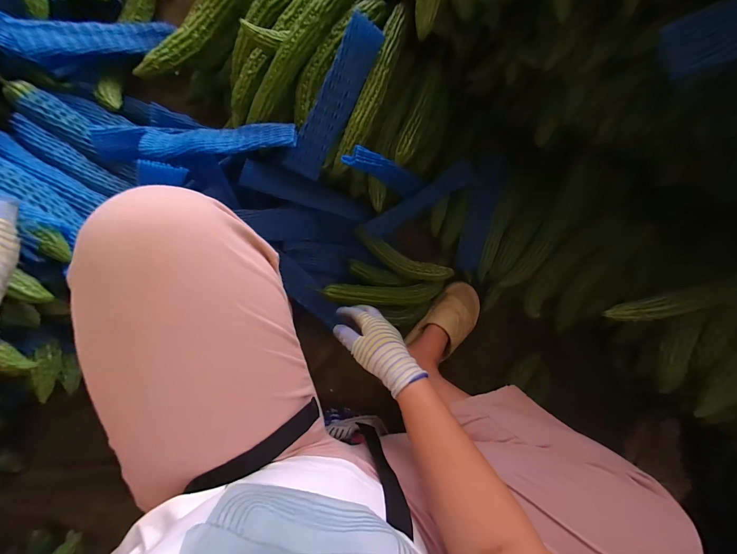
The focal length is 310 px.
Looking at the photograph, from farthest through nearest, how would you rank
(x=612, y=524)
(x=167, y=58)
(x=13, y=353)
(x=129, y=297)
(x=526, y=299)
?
(x=526, y=299) → (x=167, y=58) → (x=13, y=353) → (x=612, y=524) → (x=129, y=297)

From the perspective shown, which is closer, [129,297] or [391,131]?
[129,297]

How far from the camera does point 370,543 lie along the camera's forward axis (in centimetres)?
22.5

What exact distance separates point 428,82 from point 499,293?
16.27 inches

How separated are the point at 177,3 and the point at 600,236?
0.933 m

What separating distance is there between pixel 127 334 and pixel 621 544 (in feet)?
1.753

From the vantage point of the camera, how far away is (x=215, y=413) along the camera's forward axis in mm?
301

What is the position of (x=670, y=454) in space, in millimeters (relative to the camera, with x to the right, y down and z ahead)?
(611, 359, 626)

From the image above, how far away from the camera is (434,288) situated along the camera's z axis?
2.070ft

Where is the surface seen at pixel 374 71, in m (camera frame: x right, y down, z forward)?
(0.008, -0.313, 0.473)

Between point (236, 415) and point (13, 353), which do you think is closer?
point (236, 415)

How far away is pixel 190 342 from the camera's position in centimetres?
29.0

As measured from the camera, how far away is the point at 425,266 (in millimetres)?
606

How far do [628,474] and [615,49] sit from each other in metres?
0.535

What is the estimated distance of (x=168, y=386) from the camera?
28.9 centimetres

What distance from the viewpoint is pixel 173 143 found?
479mm

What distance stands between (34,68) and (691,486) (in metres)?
1.392

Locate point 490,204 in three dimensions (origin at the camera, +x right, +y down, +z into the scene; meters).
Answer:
(0.237, -0.140, 0.601)

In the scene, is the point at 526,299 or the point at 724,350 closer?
the point at 724,350

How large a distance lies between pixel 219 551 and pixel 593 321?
66.8cm

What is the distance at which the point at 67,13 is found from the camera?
555 millimetres

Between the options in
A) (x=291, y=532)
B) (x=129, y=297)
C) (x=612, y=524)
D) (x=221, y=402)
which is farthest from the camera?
(x=612, y=524)

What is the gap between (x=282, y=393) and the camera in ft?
1.063
